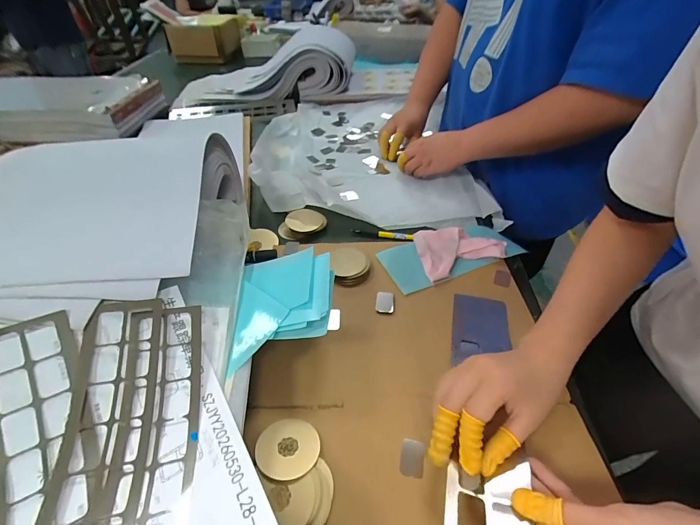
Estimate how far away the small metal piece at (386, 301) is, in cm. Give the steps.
Endpoints: (384, 291), (384, 314)
Actual span ≈ 3.0 cm
Apparent span = 314 − 291 = 23 px
Focal length ≈ 340 px
Distance from the camera = focal length × actual span ÷ apparent span = 340 × 3.0 ÷ 23 = 44.3 cm
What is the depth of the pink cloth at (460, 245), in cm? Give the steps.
Endpoints: (425, 273), (506, 243)
Actual span ≈ 13.4 cm
Apparent span = √((506 − 425)² + (273 − 243)²) = 86 px
Distance from the camera = focal length × actual span ÷ apparent span = 340 × 13.4 ÷ 86 = 53.0 cm
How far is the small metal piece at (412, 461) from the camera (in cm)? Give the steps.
Endpoints: (415, 440), (410, 477)
Actual span ≈ 3.7 cm
Apparent span = √((415 − 410)² + (477 − 440)²) = 37 px
Distance from the camera = focal length × actual span ÷ apparent span = 340 × 3.7 ÷ 37 = 34.0 cm
